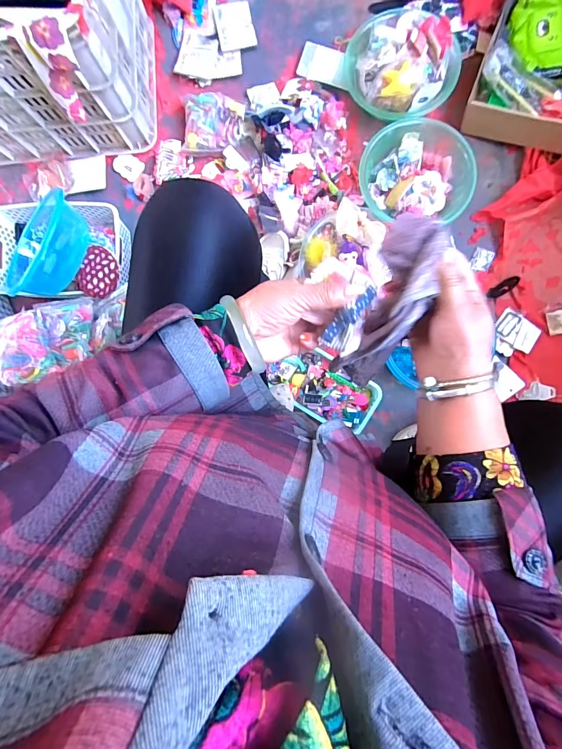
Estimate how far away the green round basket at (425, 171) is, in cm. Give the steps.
Opposite edges: (358, 171), (477, 171)
True size: about 25.9 cm
Size in pixels = 477 - 358 = 119 px
Focal length: about 360 px
Depth = focal length * true size / size in pixels = 360 * 25.9 / 119 = 78.4 cm
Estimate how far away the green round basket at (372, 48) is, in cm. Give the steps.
Opposite edges: (343, 66), (461, 66)
True size: about 25.2 cm
Size in pixels = 461 - 343 = 118 px
Depth = focal length * true size / size in pixels = 360 * 25.2 / 118 = 76.9 cm
